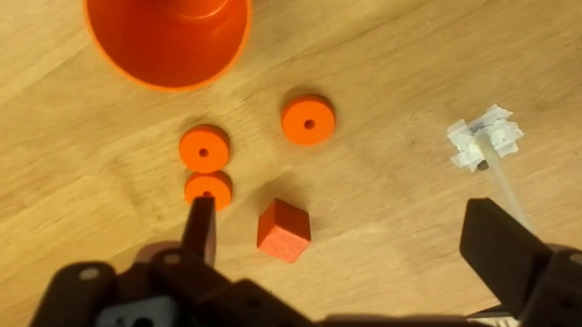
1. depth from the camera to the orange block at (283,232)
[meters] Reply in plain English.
From the lens, the orange block at (283,232) is about 0.338 m away.
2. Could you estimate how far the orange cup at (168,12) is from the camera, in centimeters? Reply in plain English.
The z-distance from the camera to the orange cup at (168,12) is 28.0 cm.
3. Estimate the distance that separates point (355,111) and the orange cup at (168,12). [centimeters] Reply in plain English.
The vector from point (355,111) to the orange cup at (168,12) has a length of 14.1 cm.
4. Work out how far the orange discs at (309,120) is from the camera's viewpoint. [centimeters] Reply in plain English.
The estimated depth of the orange discs at (309,120) from the camera is 32.5 cm.
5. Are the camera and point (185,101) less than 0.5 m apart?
Yep.
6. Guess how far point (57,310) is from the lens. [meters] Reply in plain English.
The depth of point (57,310) is 0.091 m.
